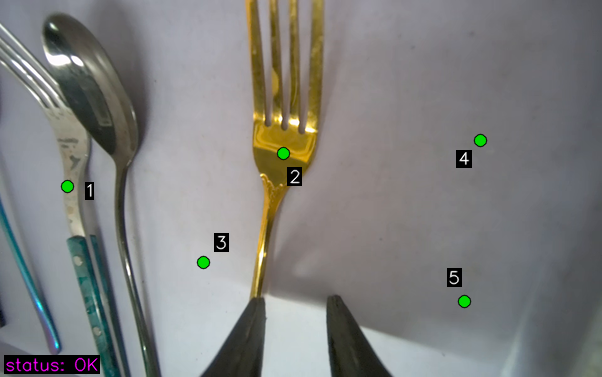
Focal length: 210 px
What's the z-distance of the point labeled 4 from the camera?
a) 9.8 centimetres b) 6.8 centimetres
b
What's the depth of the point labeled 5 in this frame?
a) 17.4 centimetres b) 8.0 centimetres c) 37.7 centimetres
b
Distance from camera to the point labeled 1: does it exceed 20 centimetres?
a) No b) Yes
a
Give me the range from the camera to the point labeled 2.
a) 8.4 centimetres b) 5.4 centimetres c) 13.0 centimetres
a
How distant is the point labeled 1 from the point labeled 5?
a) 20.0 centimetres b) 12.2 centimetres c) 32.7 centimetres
a
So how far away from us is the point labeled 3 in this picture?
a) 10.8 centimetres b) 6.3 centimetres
a
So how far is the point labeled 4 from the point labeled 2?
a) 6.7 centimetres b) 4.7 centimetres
a
